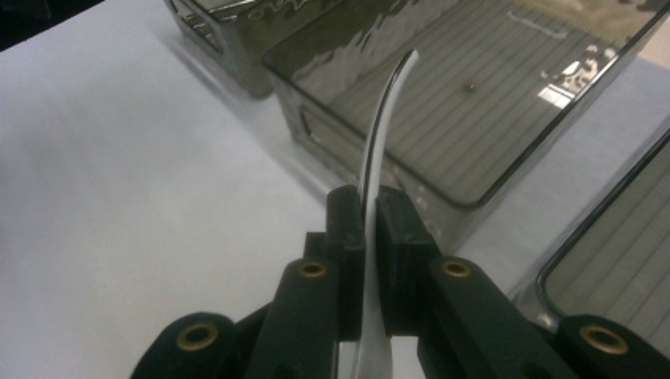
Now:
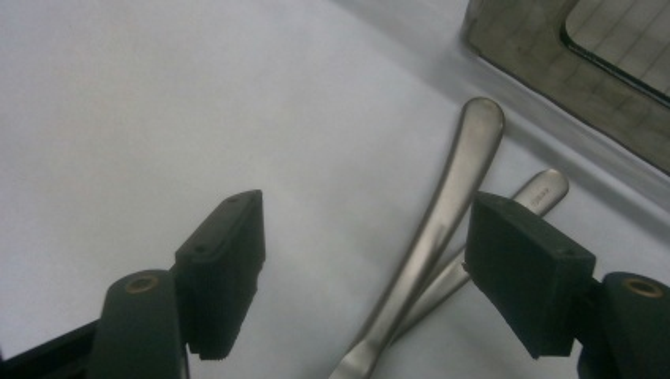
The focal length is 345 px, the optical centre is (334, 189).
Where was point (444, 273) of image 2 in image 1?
out of view
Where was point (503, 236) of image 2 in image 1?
on the gripper
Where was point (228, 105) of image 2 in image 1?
hidden
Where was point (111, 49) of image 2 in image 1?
[207, 271]
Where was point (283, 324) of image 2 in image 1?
out of view
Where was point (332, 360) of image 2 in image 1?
out of view
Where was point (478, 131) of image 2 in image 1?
out of view
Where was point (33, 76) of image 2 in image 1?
[142, 283]
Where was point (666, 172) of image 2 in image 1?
out of view
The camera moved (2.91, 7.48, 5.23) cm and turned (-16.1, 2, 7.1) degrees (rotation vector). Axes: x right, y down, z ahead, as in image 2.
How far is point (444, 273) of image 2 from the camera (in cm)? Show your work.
Same point in image 1: out of view, so can't triangulate
Depth by eye ≈ 13.6 cm
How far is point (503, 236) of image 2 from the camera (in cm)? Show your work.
Same point in image 1: it moves with the camera, so can't triangulate
Depth by eye ≈ 8.0 cm
